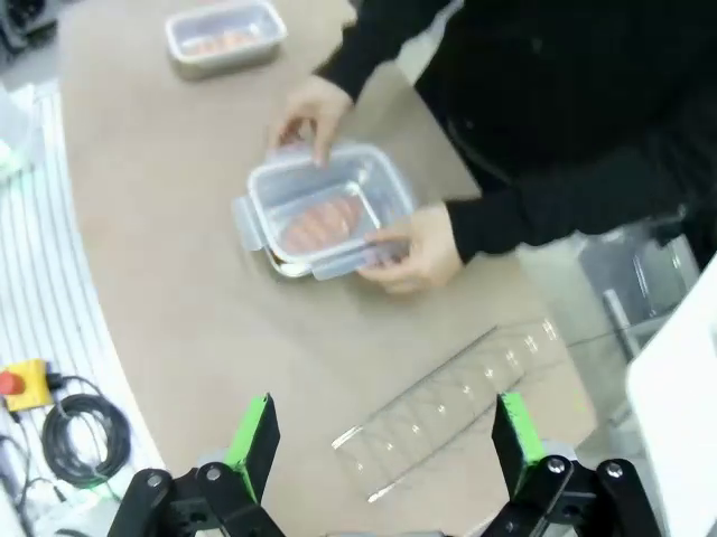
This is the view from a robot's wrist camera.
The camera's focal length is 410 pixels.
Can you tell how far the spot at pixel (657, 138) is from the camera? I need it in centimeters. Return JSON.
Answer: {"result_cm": 37.9}
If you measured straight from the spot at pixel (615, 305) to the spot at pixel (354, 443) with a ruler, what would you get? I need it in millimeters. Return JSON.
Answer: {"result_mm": 1780}
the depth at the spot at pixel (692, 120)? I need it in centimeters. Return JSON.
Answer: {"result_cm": 33.1}
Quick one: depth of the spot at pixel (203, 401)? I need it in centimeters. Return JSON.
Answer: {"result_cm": 45.2}
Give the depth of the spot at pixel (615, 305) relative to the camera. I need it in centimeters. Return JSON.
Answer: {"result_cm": 172.1}
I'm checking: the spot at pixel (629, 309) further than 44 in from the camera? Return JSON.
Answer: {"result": true}
